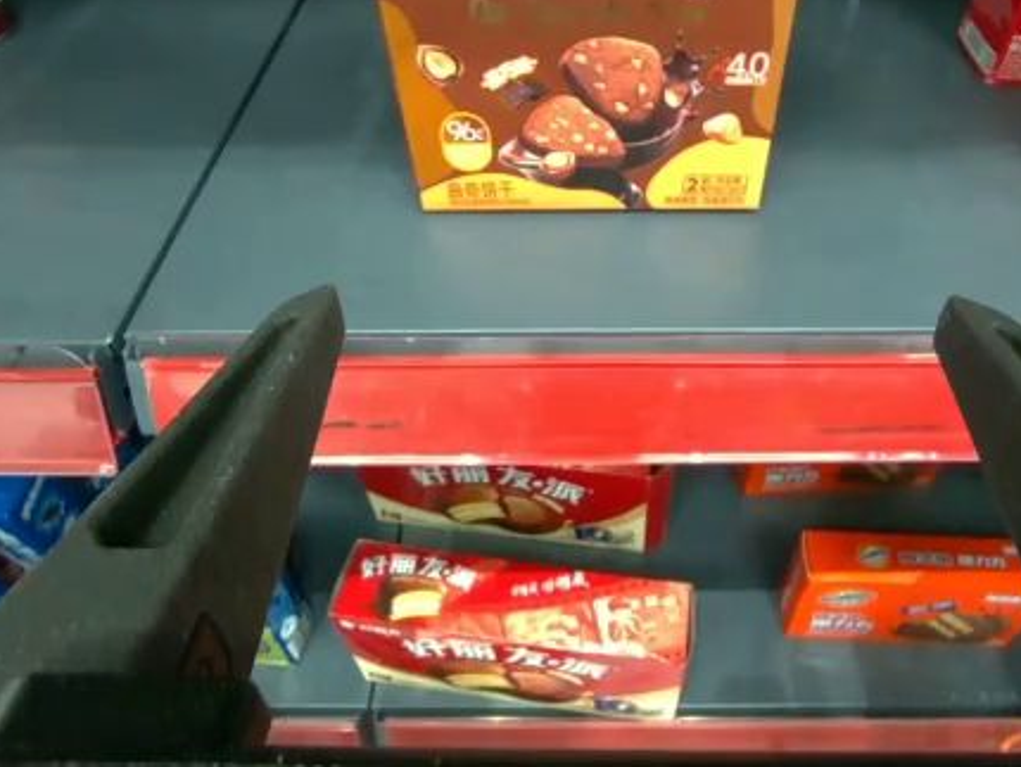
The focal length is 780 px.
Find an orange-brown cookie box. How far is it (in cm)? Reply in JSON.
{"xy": [592, 55], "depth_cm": 26.4}
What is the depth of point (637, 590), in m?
0.532
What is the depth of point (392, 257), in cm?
30.1
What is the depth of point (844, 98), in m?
0.375
